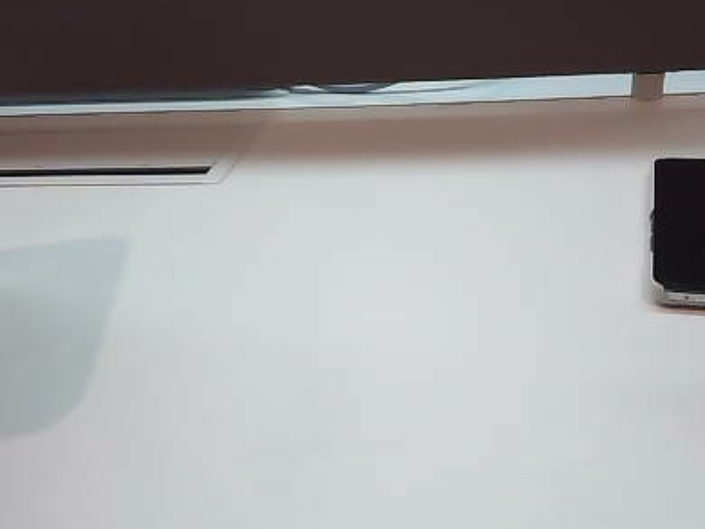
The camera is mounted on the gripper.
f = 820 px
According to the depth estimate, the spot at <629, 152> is 53.7 centimetres from the camera.
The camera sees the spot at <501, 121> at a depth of 60.8 centimetres.
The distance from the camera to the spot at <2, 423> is 35.8 centimetres.
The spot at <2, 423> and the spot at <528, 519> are 22.6 centimetres apart.
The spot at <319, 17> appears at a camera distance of 62.4 centimetres.
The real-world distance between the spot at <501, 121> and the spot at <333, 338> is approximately 28.8 centimetres.
